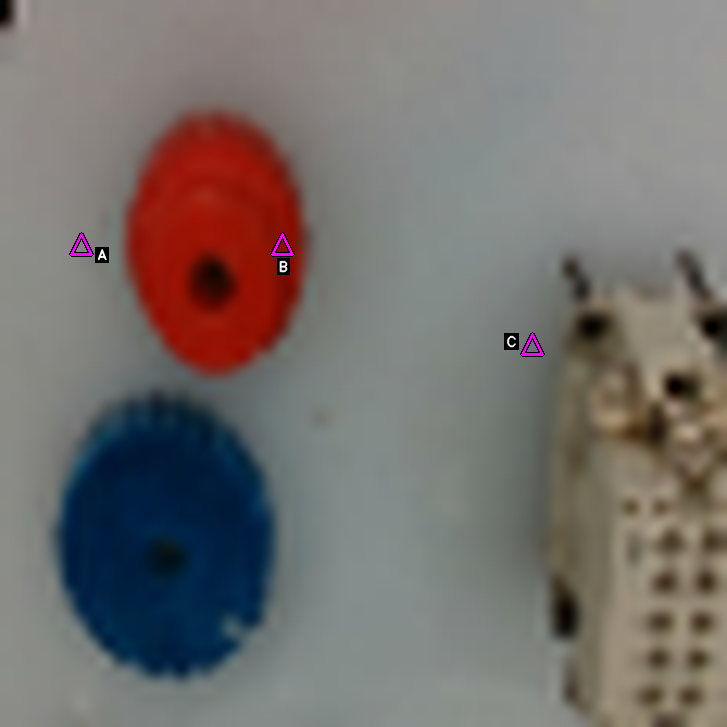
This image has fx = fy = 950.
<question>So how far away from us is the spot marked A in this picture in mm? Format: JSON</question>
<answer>{"value_mm": 315}</answer>
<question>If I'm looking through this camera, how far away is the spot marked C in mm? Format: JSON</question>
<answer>{"value_mm": 326}</answer>
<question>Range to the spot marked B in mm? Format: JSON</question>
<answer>{"value_mm": 289}</answer>
